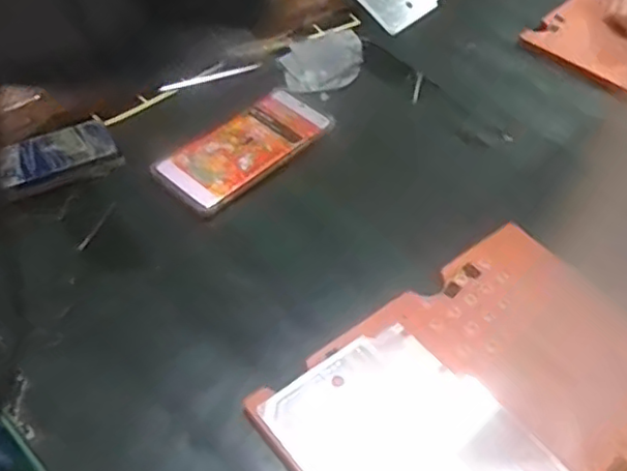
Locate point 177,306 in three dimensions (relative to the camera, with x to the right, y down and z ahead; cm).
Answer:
(-10.1, 5.4, 50.0)

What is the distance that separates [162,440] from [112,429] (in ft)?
0.114

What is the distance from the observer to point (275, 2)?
0.763 m

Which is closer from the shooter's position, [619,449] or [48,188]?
[619,449]

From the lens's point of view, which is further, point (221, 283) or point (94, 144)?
point (94, 144)

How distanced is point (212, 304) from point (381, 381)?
13.7cm

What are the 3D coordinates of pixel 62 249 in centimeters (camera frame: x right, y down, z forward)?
(-19.8, 1.2, 53.9)

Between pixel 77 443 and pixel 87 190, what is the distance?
0.760 feet

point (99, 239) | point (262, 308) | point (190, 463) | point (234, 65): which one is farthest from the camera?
point (234, 65)

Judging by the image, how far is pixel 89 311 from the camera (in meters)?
0.499

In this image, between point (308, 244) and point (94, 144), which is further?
point (94, 144)

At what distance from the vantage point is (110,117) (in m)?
0.653

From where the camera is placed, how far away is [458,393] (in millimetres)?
460

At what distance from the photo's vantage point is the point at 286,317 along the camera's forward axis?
0.493 m

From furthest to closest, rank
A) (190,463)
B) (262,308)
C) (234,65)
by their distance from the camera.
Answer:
(234,65), (262,308), (190,463)

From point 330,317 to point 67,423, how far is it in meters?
0.192

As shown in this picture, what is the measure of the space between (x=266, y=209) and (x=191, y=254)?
7.3 cm

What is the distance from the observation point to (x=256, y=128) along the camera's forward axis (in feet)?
2.059

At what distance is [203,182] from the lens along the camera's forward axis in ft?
1.903

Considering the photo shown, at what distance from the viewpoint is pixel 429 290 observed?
51.8 centimetres

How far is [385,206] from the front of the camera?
1.926 ft

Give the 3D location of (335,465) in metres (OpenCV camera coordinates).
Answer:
(0.015, 0.149, 0.426)

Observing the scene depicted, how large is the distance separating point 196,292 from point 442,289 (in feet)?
0.623
